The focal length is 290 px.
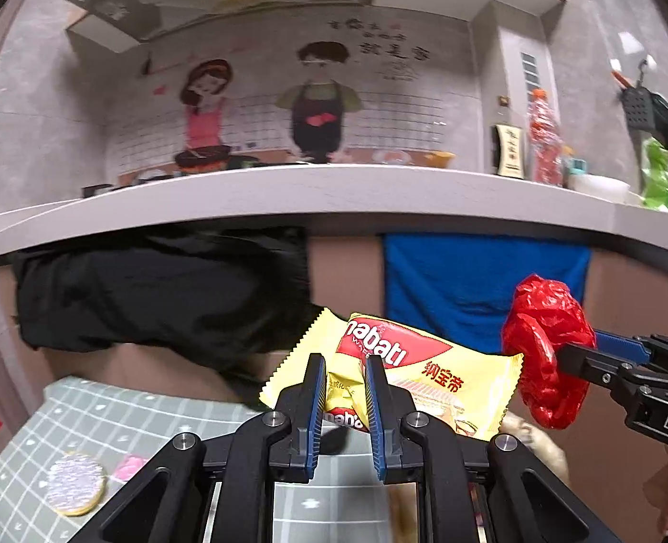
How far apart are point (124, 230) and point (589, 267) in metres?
0.73

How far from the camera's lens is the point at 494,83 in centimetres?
67.8

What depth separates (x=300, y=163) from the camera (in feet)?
2.84

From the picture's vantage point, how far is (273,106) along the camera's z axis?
816 mm

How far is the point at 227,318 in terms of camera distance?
1.119 feet

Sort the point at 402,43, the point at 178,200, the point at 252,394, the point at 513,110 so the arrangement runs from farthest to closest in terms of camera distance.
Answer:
the point at 402,43, the point at 513,110, the point at 252,394, the point at 178,200

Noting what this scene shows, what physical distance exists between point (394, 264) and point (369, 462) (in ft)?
0.81

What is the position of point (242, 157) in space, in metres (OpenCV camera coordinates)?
(-0.292, -0.366, 0.859)

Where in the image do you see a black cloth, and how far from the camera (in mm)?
(161,291), 333 mm

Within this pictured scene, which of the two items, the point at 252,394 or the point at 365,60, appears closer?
the point at 252,394

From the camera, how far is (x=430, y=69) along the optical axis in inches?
30.44

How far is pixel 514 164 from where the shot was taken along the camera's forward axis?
0.60 metres

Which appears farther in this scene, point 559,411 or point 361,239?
point 361,239

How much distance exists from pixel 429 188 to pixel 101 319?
0.53 metres

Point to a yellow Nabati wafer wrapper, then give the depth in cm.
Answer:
(438, 377), 12.1 cm

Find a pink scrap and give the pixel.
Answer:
(129, 467)

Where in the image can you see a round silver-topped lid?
[74,483]

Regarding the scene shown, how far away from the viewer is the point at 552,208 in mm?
312

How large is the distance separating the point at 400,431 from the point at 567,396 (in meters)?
0.14

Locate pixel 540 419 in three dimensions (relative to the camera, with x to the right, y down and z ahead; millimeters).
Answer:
(129, 91, 132)

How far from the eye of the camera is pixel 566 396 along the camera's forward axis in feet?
0.42

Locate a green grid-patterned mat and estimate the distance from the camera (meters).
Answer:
[118, 420], 0.326 meters

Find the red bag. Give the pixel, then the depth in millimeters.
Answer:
(545, 344), 126 millimeters
